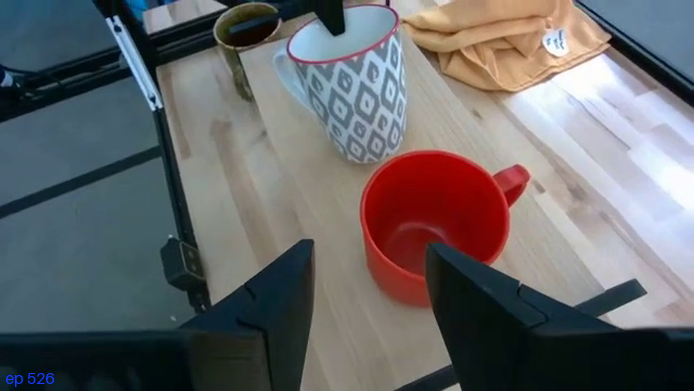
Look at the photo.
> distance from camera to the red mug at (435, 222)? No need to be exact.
From the lens, the red mug at (435, 222) is about 0.28 m away.
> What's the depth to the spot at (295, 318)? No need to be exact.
The range from the camera to the spot at (295, 318) is 0.08 m.
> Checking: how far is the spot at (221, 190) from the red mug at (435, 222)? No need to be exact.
The real-world distance between the spot at (221, 190) and the red mug at (435, 222) is approximately 0.34 m.
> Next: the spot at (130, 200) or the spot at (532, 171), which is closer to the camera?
Comparing the spot at (130, 200) and the spot at (532, 171), the smaller distance from the camera belongs to the spot at (532, 171).
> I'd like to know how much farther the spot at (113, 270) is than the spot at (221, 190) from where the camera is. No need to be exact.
How much farther the spot at (113, 270) is than the spot at (221, 190) from the camera: 0.85 m.
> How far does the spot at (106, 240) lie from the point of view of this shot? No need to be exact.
The spot at (106, 240) is at a depth of 1.42 m.
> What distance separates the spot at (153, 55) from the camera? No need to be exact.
The scene depth at the spot at (153, 55) is 0.64 m.
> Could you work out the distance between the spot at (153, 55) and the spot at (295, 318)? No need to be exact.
Measured point to point, the spot at (153, 55) and the spot at (295, 318) are 0.71 m apart.
